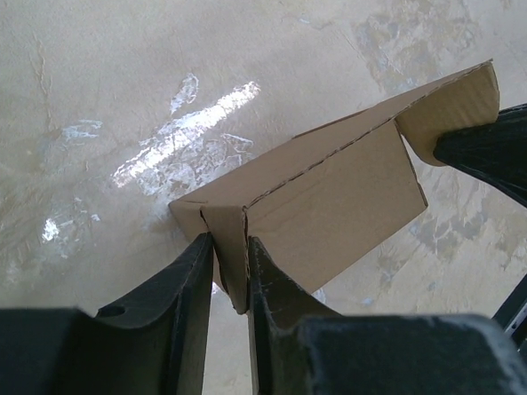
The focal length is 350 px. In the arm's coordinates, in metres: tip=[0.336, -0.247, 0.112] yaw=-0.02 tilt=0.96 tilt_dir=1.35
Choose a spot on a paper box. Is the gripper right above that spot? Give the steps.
Paper box: pixel (336, 190)
Spot straight below the gripper: (229, 241)
Gap right in the image ≈ 0.050 m
Gap up in the image ≈ 0.024 m
Image right, in the arm's axes = (cos(yaw), sin(yaw)) = (cos(-0.02), sin(-0.02)) = (1.000, -0.020)
Image up, in the arm's axes = (-sin(yaw), cos(yaw)) = (0.020, 1.000)
Move = gap right · image right + gap up · image up = 0.050 · (1.000, -0.020) + 0.024 · (0.020, 1.000) = (0.050, 0.023) m
Target = tip + move = (0.336, -0.247) + (0.050, 0.023) = (0.386, -0.224) m
Length of the move = √(0.050² + 0.023²) = 0.055 m
Lined up (within 0.02 m)? 0.055 ≥ 0.02, so no
